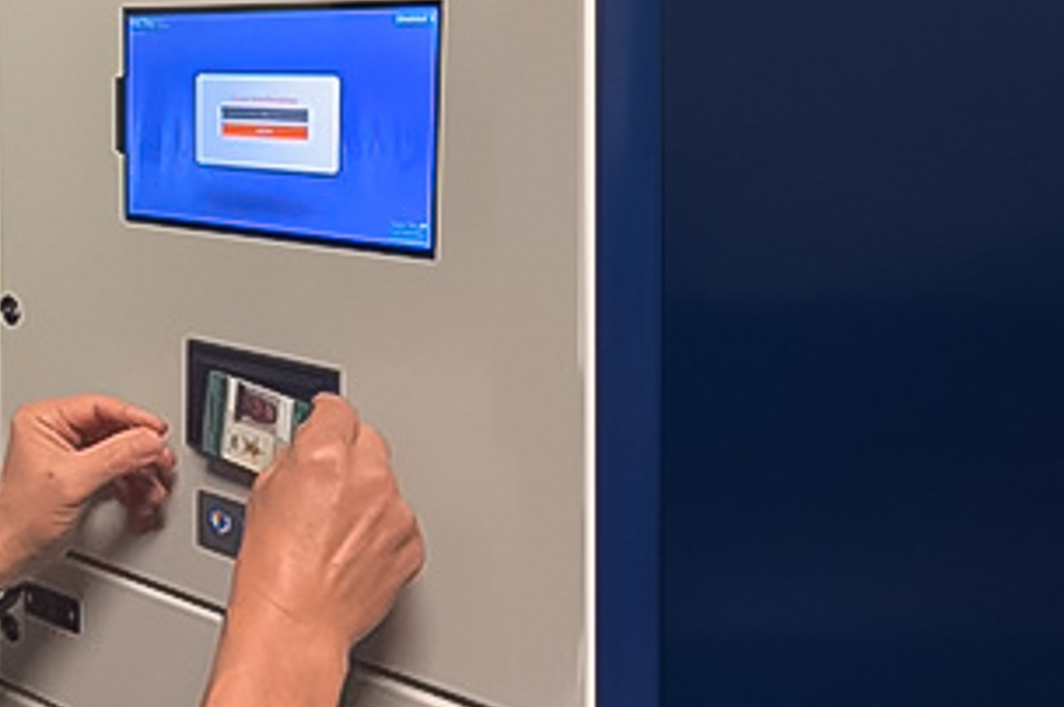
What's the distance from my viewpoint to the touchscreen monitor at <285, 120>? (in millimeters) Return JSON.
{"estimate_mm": 1882}
